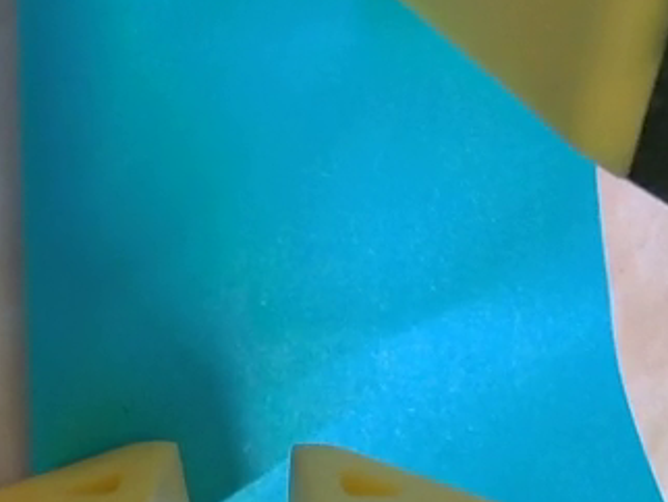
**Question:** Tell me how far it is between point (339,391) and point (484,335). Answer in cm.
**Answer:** 2.8 cm

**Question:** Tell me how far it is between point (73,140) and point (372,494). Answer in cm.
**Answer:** 4.5 cm

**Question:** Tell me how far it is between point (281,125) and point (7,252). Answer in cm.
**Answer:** 3.4 cm

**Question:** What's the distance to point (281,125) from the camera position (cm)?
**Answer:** 9.2 cm

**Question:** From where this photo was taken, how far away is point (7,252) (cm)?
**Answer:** 7.4 cm

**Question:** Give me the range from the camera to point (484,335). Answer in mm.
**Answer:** 125 mm

